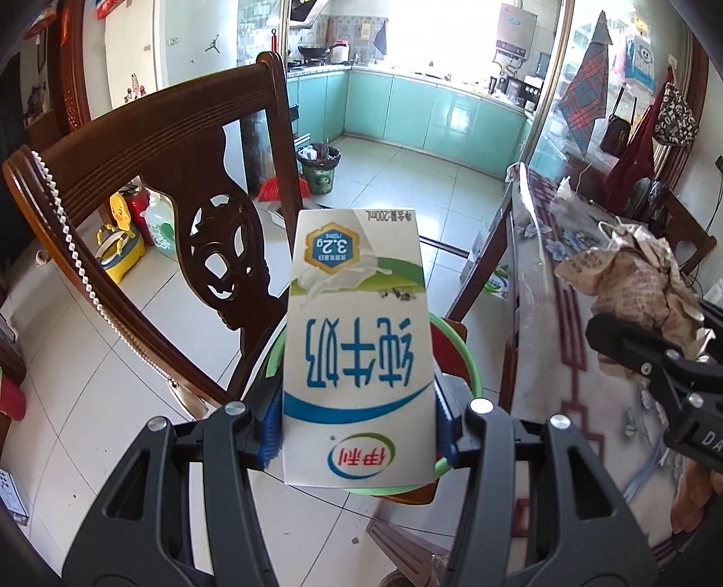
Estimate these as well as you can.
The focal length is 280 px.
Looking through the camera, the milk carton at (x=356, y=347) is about 0.09 m away.
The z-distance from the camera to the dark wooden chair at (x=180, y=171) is 0.26 m.
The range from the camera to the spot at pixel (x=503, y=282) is 1.27 m.
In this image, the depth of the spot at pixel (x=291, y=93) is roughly 1.53 m.
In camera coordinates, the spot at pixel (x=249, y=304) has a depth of 0.44 m.
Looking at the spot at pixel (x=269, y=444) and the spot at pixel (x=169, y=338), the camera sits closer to the spot at pixel (x=269, y=444).
